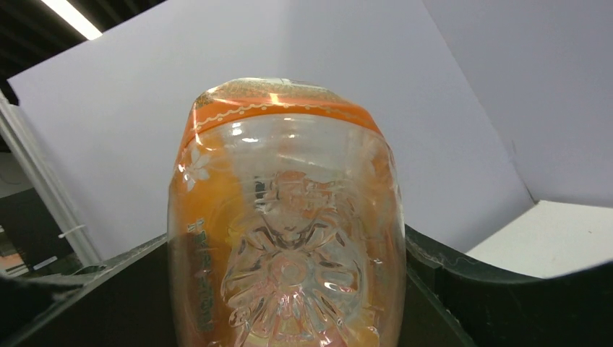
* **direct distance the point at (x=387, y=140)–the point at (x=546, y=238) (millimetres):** 413
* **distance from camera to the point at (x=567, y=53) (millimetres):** 591
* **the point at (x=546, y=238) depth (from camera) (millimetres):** 678
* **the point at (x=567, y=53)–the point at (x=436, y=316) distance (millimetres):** 749
